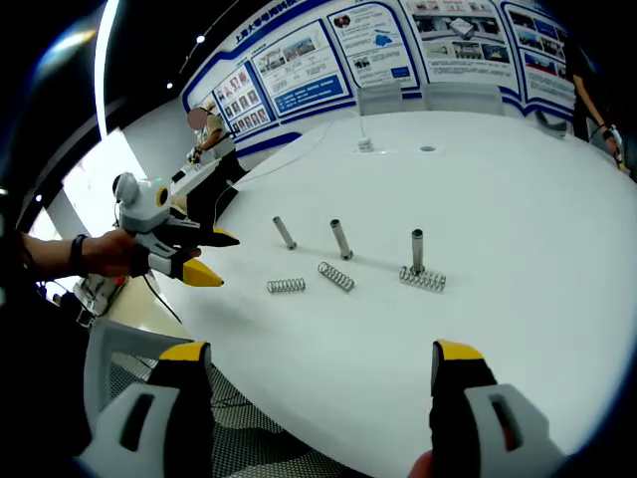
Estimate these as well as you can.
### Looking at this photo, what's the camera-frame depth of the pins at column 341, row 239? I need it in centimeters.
25.5 cm.

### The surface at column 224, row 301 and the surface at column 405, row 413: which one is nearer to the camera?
The surface at column 405, row 413.

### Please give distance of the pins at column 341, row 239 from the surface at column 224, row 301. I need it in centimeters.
20.5 cm.

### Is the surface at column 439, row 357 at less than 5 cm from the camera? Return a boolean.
False

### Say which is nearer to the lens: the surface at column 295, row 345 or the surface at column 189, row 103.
The surface at column 295, row 345.

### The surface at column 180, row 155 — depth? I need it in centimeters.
340.2 cm.

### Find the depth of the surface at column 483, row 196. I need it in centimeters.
26.5 cm.

